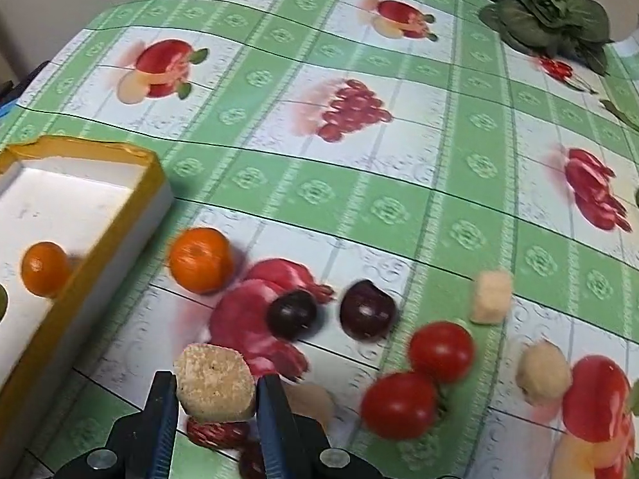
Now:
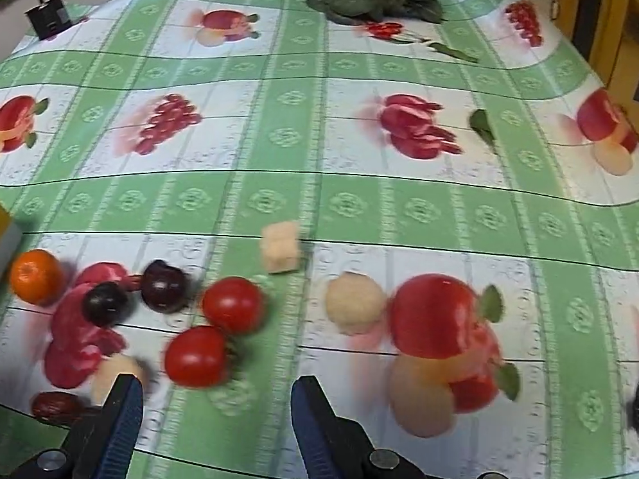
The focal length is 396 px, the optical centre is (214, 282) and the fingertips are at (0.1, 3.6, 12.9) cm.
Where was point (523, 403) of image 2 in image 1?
out of view
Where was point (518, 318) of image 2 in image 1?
out of view
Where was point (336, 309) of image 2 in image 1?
[535, 379]
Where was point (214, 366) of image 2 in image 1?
[422, 420]
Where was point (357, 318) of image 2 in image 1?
[551, 393]
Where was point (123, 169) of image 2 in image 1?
[305, 153]
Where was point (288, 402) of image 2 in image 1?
[471, 466]
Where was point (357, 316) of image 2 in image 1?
[551, 390]
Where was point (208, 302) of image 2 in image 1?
[419, 344]
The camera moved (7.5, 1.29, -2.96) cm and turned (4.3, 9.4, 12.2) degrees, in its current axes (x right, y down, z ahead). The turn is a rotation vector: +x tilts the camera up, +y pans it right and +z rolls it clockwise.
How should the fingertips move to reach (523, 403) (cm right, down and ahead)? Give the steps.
Same point in image 1: out of view, so can't triangulate
Depth by eye ≈ 14.9 cm
Right of the camera ≈ 15.7 cm
Down from the camera ≈ 6.2 cm
From the fingertips = (right, down, depth) - fingertips = (15.7, 6.2, 14.9) - (0.1, 3.6, 12.9) = (15.6, 2.6, 2.0) cm
If I closed now, would that point be between the fingertips? no
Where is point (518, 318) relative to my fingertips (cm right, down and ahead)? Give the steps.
Same point in image 1: out of view, so can't triangulate
Depth by eye ≈ 17.2 cm
Right of the camera ≈ 16.9 cm
Down from the camera ≈ 2.0 cm
From the fingertips = (right, down, depth) - fingertips = (16.9, 2.0, 17.2) - (0.1, 3.6, 12.9) = (16.8, -1.6, 4.3) cm
If I closed now, would that point be between the fingertips? no
